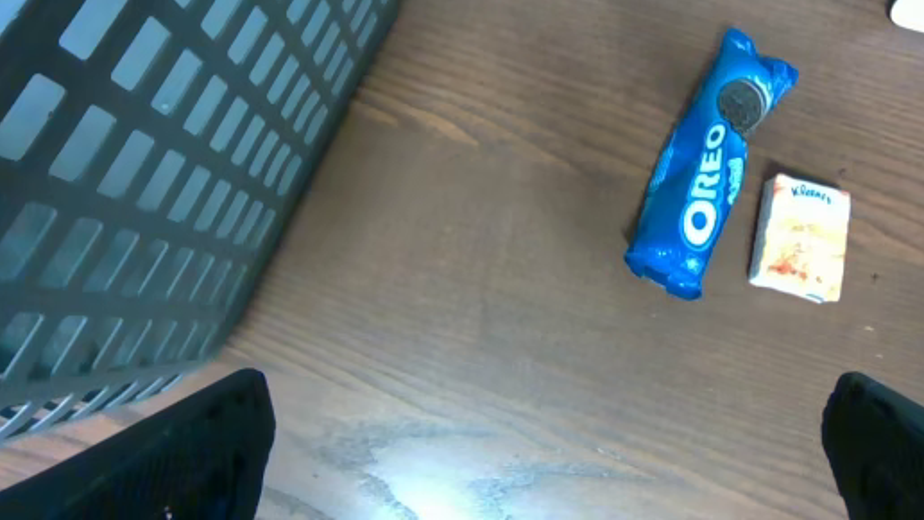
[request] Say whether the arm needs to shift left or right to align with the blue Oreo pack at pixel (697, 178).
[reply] right
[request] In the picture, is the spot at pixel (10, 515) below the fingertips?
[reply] yes
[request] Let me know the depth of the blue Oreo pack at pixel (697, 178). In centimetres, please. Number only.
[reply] 38.6
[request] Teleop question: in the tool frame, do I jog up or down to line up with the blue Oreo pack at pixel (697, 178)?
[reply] down
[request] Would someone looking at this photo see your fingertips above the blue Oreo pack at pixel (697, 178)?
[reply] no
